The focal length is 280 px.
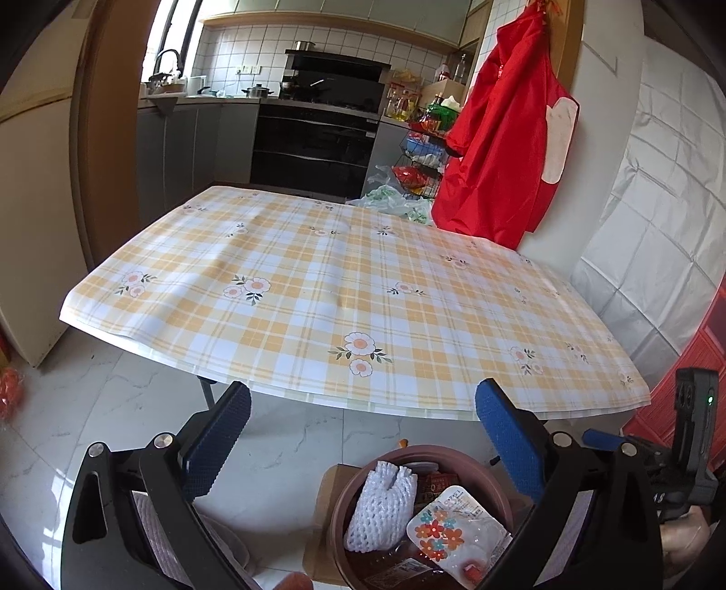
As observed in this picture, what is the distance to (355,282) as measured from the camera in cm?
44.8

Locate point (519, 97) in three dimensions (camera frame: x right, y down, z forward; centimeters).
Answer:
(43.7, -56.4, 52.4)

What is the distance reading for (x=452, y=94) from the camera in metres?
1.355

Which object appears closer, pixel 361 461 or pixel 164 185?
pixel 361 461

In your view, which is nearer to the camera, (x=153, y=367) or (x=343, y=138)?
(x=153, y=367)

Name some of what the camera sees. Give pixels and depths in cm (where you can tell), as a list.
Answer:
- pale marble-look floor (91, 400)
- table (344, 295): 41.5 cm
- red apron (504, 150): 61.4 cm
- window (172, 32)
- black oven (313, 145): 182.6 cm

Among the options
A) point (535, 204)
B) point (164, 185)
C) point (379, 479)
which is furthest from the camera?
point (164, 185)

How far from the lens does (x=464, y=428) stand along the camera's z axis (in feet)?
2.713

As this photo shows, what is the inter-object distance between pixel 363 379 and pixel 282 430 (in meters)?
0.527

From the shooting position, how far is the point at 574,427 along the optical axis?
835 millimetres

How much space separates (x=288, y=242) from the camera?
0.507 m

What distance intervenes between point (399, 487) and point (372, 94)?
2.589m

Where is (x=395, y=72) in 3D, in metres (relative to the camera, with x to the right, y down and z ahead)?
(0.293, -1.960, 1.788)

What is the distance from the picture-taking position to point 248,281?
0.388 m

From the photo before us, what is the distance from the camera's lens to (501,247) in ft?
2.568

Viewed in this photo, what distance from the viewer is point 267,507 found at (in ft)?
1.686

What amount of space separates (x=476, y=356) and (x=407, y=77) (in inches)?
96.33

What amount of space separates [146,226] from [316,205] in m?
1.169
